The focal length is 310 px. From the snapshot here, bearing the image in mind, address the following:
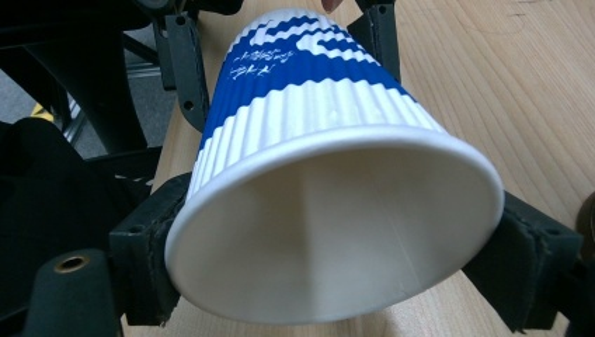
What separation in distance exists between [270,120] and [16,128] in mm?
296

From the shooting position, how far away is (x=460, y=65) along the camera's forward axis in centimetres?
23.8

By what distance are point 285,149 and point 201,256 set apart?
3.5 centimetres

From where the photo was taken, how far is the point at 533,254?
61 millimetres

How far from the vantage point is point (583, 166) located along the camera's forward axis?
0.584 feet

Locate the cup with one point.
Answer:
[337, 232]

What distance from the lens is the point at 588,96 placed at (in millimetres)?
209

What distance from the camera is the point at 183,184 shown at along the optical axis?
0.257 ft

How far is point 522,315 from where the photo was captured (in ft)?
0.216

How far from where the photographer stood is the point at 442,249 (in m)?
0.077

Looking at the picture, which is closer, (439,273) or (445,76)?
(439,273)

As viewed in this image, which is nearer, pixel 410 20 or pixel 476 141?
pixel 476 141

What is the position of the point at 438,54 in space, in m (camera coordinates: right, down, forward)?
(0.116, -0.093, 0.249)

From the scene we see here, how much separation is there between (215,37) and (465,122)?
0.230m

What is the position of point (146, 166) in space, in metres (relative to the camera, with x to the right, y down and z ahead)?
(-0.192, -0.002, 0.389)

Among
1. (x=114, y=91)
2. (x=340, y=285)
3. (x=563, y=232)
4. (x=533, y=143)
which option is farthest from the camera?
(x=114, y=91)

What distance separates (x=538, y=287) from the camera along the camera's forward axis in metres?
0.062

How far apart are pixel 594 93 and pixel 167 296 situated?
0.286 meters
